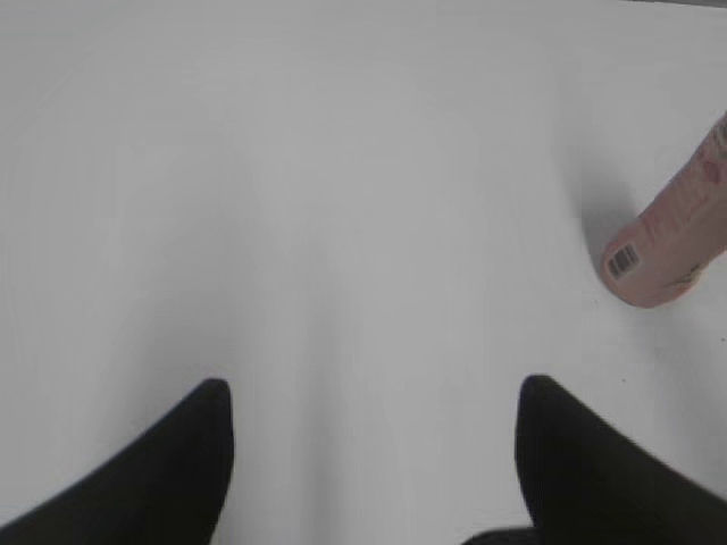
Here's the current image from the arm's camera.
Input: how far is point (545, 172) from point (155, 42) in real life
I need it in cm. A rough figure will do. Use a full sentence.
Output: A string stretched from point (155, 42) to point (545, 172) would measure 37 cm.
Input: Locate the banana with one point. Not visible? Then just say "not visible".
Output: not visible
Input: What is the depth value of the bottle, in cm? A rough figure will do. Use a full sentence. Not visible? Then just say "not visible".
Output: The camera depth at the bottle is 38 cm.
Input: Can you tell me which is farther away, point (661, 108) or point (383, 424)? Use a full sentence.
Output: Of point (661, 108) and point (383, 424), the one sitting further away is point (661, 108).
